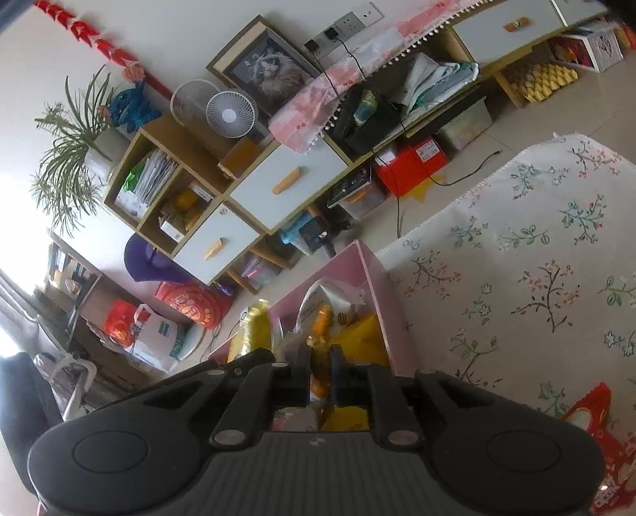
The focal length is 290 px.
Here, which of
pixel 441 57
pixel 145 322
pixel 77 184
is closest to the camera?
pixel 441 57

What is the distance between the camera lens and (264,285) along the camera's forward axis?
1.290m

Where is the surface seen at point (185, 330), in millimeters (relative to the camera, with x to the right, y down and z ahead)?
(-838, 309, 1716)

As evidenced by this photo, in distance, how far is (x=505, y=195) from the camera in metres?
0.226

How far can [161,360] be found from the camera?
154.6 centimetres

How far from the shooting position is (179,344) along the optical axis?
1616mm

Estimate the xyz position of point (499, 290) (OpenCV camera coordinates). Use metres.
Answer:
(0.132, 0.007, 0.187)

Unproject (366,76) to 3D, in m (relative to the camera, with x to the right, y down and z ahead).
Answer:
(0.138, -0.594, 0.699)

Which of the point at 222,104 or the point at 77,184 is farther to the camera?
the point at 77,184

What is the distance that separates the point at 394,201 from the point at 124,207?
105.1 cm

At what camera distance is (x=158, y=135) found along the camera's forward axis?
0.816m

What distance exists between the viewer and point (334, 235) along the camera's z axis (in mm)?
1002

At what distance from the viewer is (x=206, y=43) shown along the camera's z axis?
786mm

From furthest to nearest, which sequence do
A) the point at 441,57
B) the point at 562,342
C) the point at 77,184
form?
1. the point at 77,184
2. the point at 441,57
3. the point at 562,342

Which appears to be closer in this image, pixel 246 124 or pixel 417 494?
pixel 417 494

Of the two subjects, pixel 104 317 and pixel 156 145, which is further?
pixel 104 317

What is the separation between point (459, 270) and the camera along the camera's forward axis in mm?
225

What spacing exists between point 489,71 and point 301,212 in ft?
2.758

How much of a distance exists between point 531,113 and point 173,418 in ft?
3.762

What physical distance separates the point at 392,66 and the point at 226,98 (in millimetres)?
554

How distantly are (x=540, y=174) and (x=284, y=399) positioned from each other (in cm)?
28.2

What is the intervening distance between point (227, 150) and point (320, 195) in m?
0.382

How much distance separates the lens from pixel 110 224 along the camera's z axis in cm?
128.7
